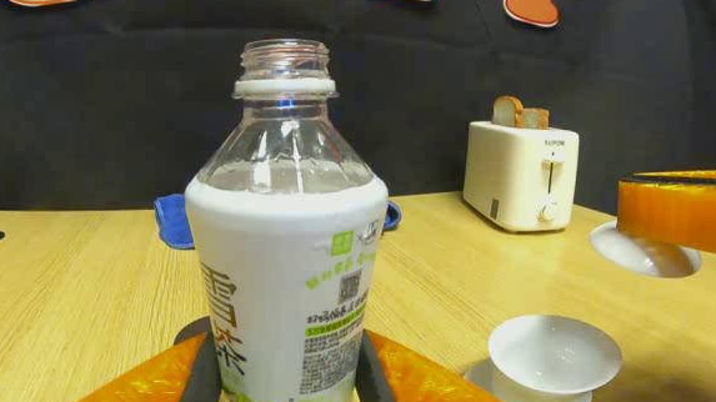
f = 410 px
the surface at (546, 71) camera distance: 68.4 centimeters
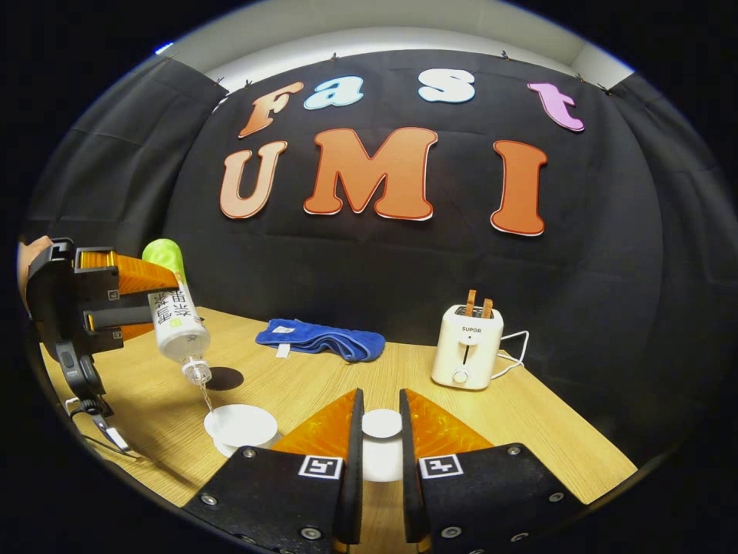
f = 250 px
the surface at (310, 290) camera distance: 70.3 centimeters
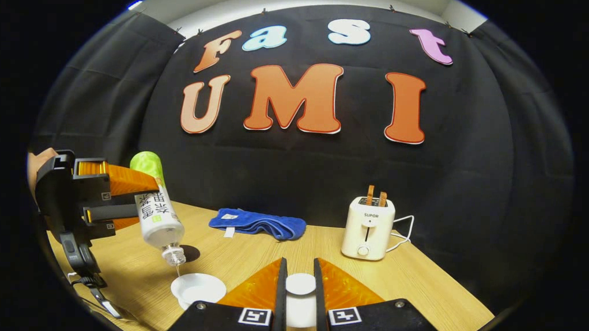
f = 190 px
the surface at (364, 44) camera distance: 55.4 centimeters
